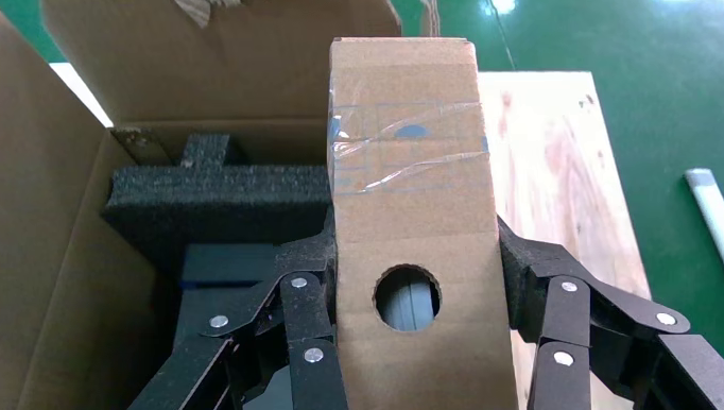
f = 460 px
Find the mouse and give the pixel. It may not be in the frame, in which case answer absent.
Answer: absent
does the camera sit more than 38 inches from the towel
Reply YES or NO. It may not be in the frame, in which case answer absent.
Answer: absent
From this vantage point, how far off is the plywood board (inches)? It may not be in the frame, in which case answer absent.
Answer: 49.1 inches.
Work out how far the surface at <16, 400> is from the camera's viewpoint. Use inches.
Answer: 12.9 inches.
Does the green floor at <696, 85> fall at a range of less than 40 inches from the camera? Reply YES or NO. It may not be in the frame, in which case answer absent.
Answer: NO.
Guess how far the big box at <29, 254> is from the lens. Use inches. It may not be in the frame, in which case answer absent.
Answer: 13.5 inches.
